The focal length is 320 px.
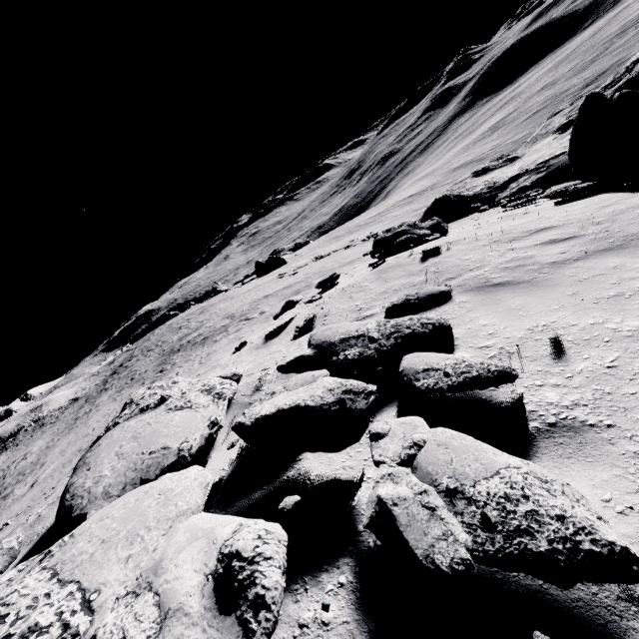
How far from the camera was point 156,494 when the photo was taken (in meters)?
2.38

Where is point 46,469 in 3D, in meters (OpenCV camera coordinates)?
(-14.97, 8.24, 17.52)

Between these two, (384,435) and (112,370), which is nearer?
(384,435)

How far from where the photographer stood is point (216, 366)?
9.25 meters

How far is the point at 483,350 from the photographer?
3662 mm

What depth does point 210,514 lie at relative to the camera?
7.00 feet

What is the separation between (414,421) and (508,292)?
3276mm

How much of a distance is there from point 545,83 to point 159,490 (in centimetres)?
9415

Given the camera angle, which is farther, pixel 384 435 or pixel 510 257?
pixel 510 257

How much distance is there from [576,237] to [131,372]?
121 ft

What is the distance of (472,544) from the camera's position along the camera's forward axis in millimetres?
1550

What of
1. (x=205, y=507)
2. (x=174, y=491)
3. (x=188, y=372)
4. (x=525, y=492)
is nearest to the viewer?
(x=525, y=492)

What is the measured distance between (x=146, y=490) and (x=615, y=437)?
11.3 ft

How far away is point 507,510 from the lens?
1.60 metres

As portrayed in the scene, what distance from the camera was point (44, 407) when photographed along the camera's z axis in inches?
2140

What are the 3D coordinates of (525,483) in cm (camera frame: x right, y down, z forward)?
(110, 88, 171)

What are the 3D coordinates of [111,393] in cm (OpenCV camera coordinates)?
(-1906, 681, 2925)

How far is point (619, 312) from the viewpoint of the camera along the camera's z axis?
338 cm

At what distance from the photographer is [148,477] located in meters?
2.86

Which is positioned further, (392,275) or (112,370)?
(112,370)

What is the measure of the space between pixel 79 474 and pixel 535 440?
13.2 ft

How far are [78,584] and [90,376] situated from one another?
251 feet

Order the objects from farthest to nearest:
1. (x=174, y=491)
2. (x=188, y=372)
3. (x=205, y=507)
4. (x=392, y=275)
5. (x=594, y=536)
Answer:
1. (x=188, y=372)
2. (x=392, y=275)
3. (x=205, y=507)
4. (x=174, y=491)
5. (x=594, y=536)
